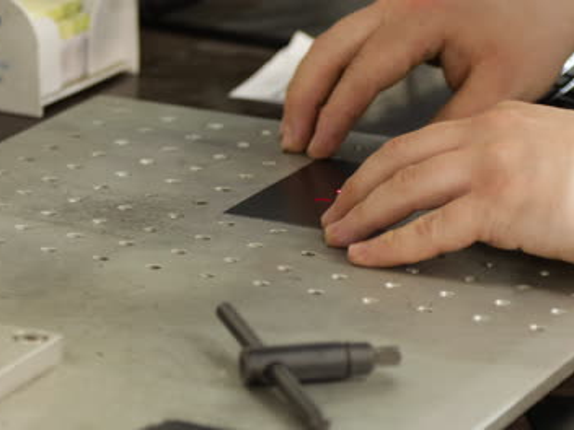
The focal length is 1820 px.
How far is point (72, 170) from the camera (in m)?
0.96
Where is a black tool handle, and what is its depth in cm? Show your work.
Position in the image: (312, 362)
Endpoints: (240, 365), (398, 357)
Span in pixels = √((398 − 240)² + (365 − 357)²) = 158 px
Actual span ≈ 6.5 cm
Distance from the camera = focal length × actual span ÷ span in pixels = 1820 × 6.5 ÷ 158 = 74.9 cm
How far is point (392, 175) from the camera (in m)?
0.89
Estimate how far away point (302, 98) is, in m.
1.01
